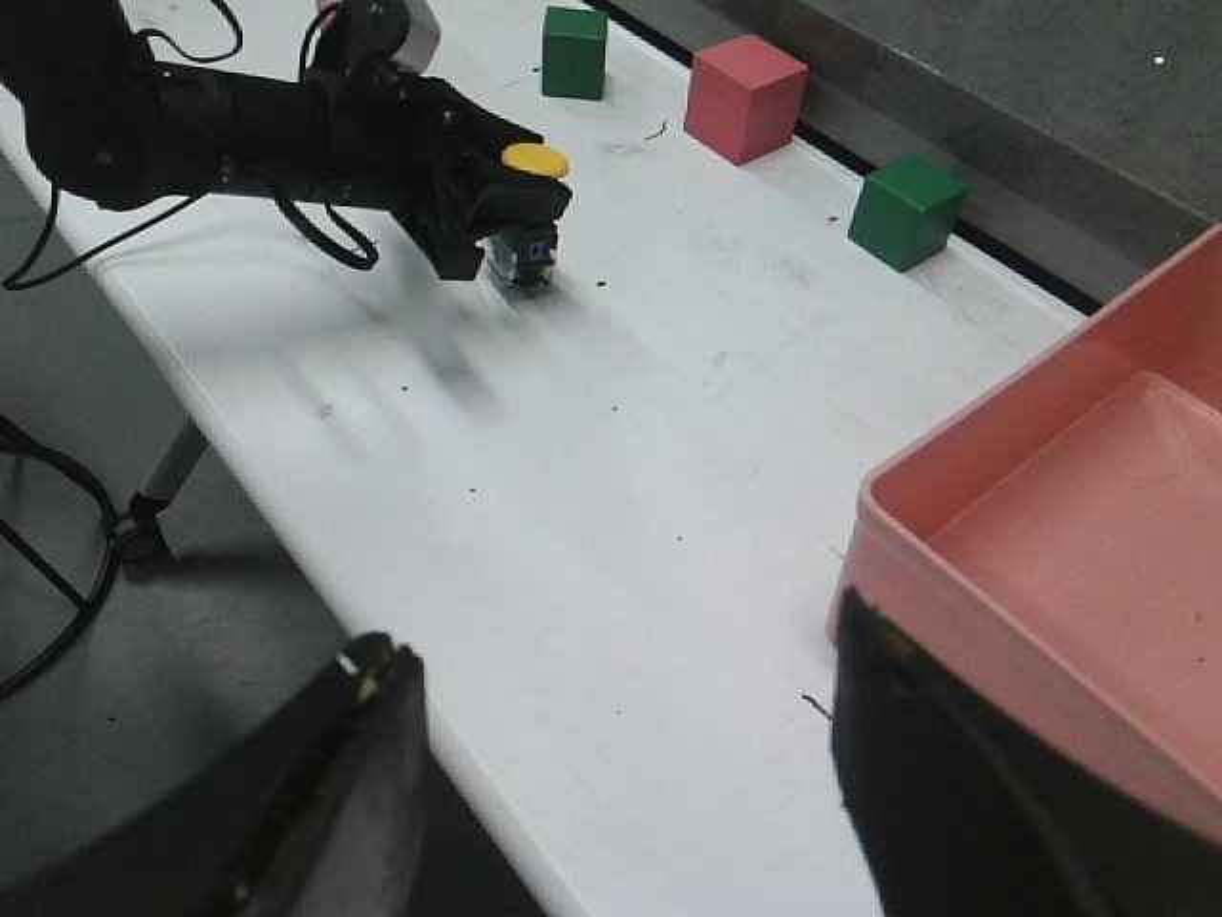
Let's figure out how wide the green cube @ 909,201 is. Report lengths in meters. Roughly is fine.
0.06m

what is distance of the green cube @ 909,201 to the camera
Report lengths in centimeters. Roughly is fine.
59cm

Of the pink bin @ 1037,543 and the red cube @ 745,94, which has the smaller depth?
the pink bin

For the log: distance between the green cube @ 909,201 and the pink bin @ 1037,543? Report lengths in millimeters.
234mm

